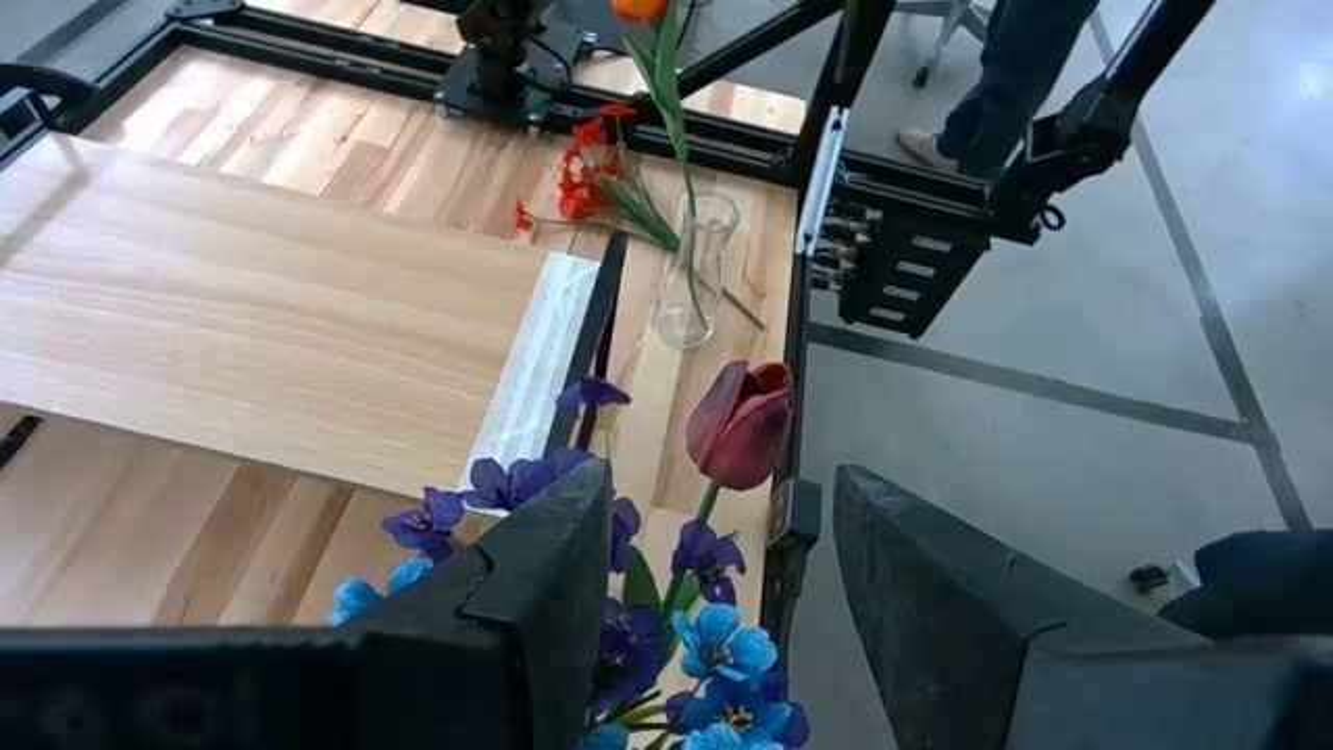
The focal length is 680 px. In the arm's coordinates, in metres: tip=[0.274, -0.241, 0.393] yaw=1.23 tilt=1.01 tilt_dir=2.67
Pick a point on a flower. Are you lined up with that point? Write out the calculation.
Flower: at (738, 428)
Going straight down, the gripper lands at: (619, 691)
Offset right in the picture ~ 0.029 m
Offset up in the picture ~ 0.073 m
Picture right, in the arm's axes = (cos(yaw), sin(yaw)) = (cos(1.23), sin(1.23)) = (0.334, 0.942)
Picture up, in the arm's axes = (-sin(yaw), cos(yaw)) = (-0.942, 0.334)
Move = offset right * picture right + offset up * picture up = 0.029 * (0.334, 0.942) + 0.073 * (-0.942, 0.334) = (-0.059, 0.052) m
Target = tip + move = (0.274, -0.241) + (-0.059, 0.052) = (0.215, -0.189) m
Distance to move = sqrt((-0.059)**2 + 0.052**2) = 0.079 m
Lined up (within 0.02 m)? 0.079 >= 0.02, so no
